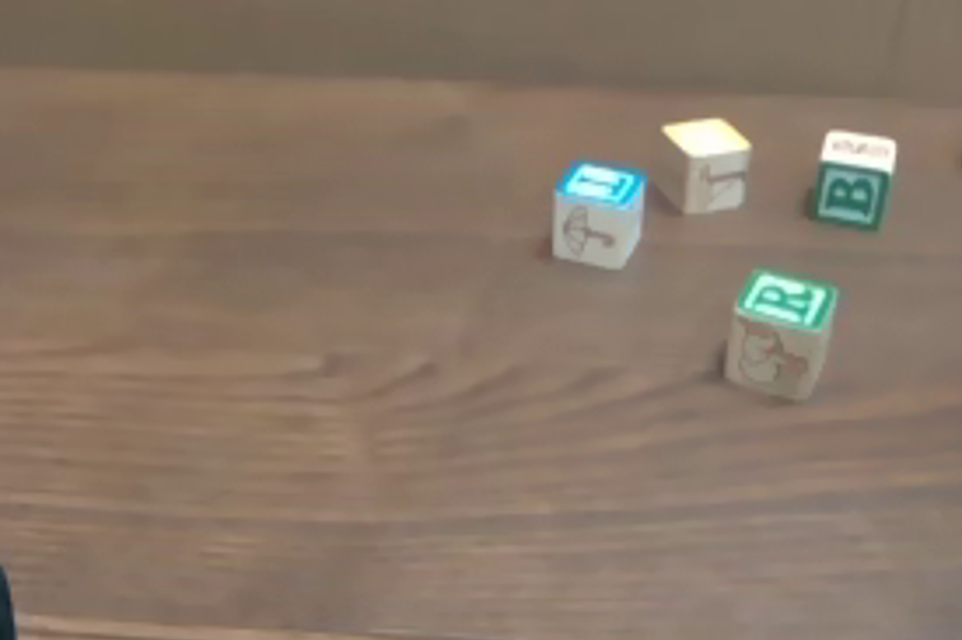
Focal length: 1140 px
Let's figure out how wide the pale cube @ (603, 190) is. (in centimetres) 3.6 centimeters or so.
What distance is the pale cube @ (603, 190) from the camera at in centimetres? 45.2 centimeters.
